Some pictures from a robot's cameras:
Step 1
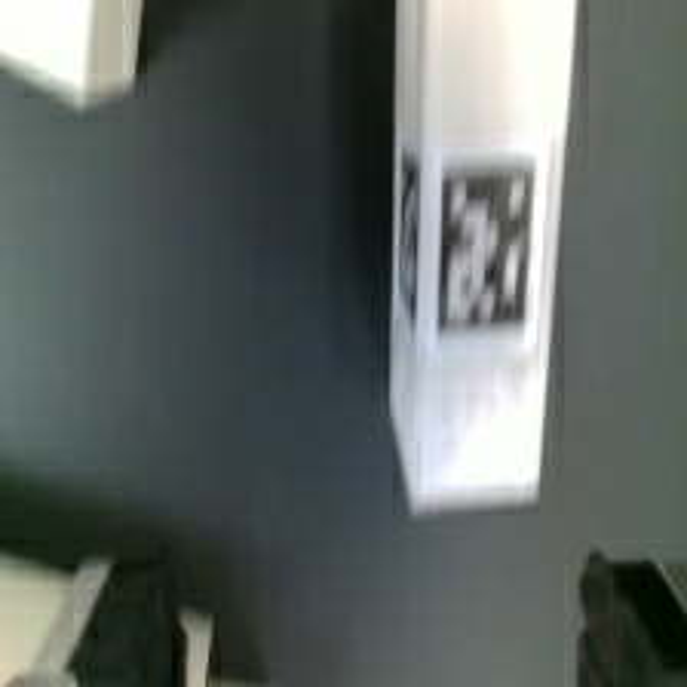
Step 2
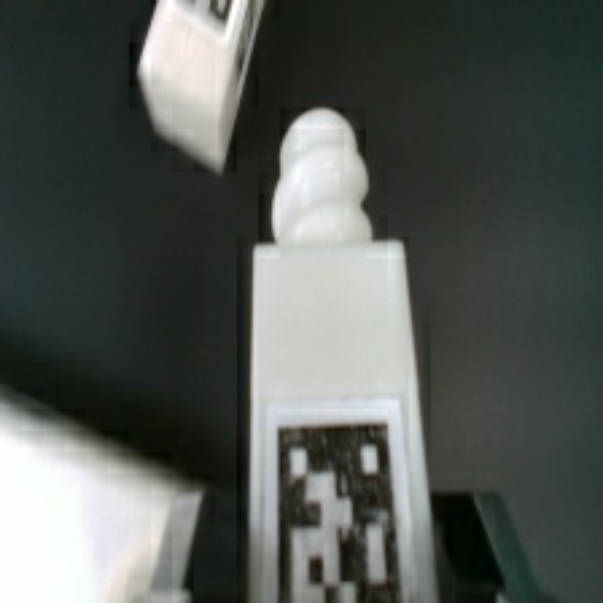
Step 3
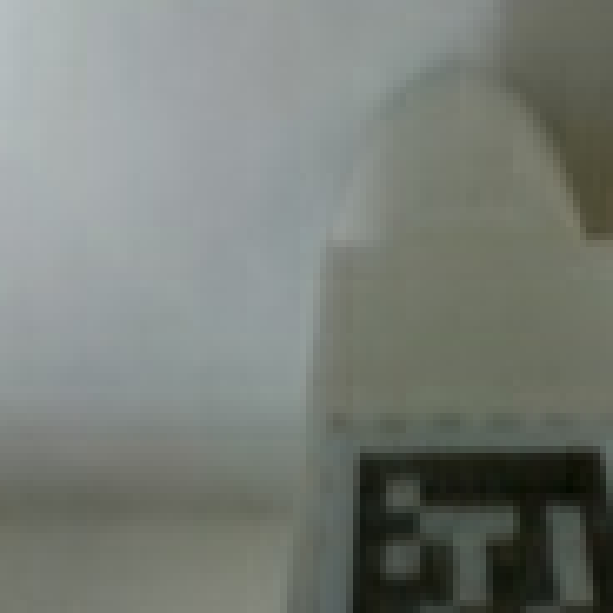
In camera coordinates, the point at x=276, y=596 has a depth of 135mm.
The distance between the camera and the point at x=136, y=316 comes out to 141mm.
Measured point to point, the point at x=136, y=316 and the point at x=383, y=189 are 37mm apart.
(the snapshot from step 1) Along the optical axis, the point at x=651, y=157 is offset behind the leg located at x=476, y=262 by 32mm.
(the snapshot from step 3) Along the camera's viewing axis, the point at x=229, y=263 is 139mm out.
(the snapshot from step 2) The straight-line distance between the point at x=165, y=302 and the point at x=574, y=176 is 196mm.
